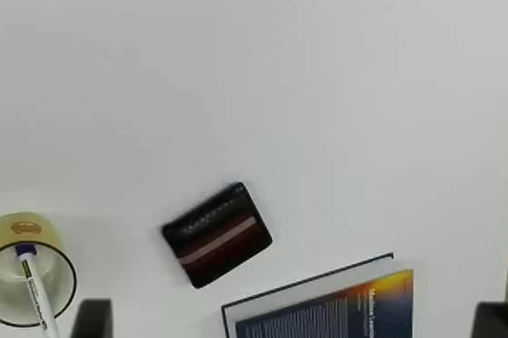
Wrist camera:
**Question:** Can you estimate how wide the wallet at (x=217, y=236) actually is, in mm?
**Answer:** 106 mm

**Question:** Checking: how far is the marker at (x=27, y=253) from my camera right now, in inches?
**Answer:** 26.4 in

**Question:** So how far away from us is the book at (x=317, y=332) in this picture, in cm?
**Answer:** 83.4 cm

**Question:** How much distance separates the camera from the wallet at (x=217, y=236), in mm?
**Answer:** 753 mm

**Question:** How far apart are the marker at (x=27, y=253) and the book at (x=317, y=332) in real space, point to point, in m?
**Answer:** 0.381 m

